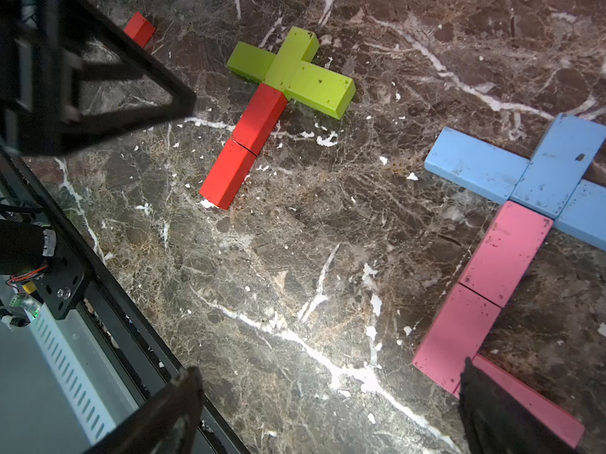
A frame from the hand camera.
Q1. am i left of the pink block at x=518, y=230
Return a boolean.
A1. true

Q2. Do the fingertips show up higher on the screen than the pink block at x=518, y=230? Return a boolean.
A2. false

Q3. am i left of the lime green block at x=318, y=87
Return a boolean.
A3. false

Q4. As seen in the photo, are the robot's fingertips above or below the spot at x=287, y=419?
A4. above

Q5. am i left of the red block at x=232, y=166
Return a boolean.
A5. false

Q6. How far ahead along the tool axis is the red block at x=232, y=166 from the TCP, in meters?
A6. about 0.189 meters

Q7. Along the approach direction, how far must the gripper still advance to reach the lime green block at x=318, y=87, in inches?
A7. about 7.9 inches

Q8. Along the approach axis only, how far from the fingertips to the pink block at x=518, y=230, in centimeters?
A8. about 8.6 centimeters

